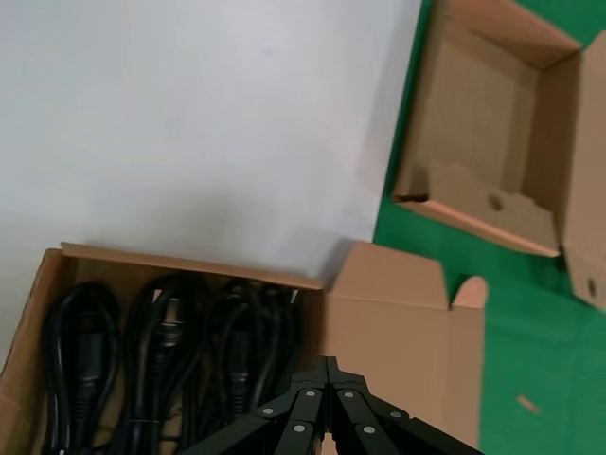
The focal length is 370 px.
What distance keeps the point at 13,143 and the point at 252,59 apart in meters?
0.199

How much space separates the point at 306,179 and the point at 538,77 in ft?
1.164

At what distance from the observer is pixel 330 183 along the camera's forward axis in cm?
34.9

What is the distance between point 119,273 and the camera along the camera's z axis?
281 mm

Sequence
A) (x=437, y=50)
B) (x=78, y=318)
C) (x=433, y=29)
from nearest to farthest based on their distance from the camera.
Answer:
(x=78, y=318), (x=437, y=50), (x=433, y=29)

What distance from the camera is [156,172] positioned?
29.7cm

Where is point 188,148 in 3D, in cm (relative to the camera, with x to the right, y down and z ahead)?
(-9.6, -6.8, 30.7)

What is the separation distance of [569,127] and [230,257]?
0.398 meters

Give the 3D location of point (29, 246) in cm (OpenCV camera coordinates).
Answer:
(-19.7, 1.2, 26.3)

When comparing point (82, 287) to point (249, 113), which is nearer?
point (82, 287)

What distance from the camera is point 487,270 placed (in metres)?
0.417

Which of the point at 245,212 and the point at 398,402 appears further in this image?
the point at 398,402

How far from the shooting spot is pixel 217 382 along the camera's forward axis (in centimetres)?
26.1

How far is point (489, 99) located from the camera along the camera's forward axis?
43.7cm

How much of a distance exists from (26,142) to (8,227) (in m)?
0.063

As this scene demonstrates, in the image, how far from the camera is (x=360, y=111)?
0.367m

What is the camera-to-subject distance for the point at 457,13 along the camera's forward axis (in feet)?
1.360
